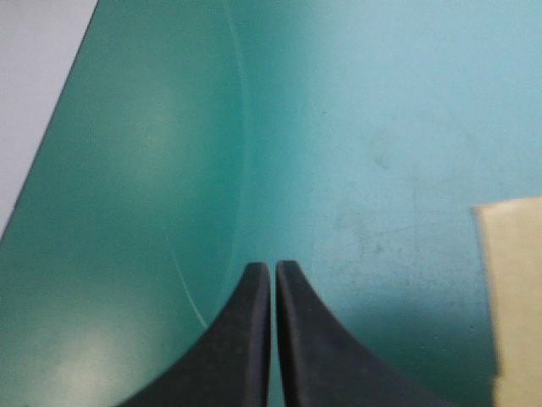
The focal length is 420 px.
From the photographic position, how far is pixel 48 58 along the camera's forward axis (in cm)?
39.1

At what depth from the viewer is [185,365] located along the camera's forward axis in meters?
0.071

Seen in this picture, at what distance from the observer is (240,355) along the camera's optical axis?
0.238 feet

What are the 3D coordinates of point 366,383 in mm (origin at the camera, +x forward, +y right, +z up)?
(63, 15, -30)

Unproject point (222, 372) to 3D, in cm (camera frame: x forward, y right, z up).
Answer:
(6.7, -0.7, -3.0)

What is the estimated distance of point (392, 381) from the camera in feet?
0.210

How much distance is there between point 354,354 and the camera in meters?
0.073

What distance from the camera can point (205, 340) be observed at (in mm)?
77

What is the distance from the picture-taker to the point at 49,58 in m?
0.390

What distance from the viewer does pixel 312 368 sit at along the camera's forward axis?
2.68 inches

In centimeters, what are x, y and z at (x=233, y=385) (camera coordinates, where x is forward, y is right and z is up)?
(6.3, -0.5, -3.0)

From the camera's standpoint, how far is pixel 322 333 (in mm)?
80
